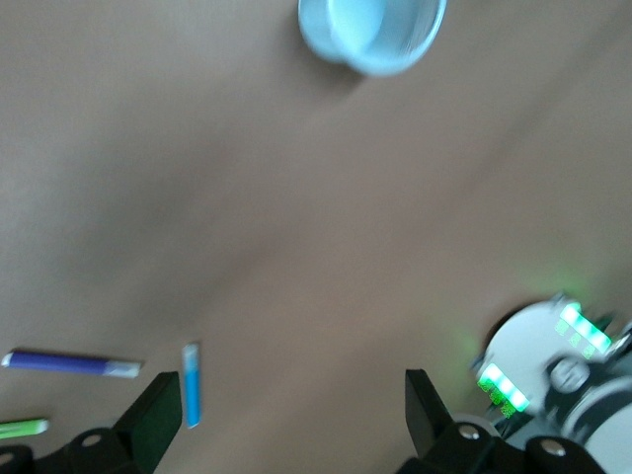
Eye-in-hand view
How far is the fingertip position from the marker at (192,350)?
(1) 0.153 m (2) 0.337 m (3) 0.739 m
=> (2)
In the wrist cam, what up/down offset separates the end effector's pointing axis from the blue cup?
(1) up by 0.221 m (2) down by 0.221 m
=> (1)
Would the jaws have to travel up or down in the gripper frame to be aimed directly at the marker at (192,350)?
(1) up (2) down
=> (2)
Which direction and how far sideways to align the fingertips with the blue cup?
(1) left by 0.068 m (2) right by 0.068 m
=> (2)
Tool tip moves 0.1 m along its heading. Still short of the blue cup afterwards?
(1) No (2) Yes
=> (2)
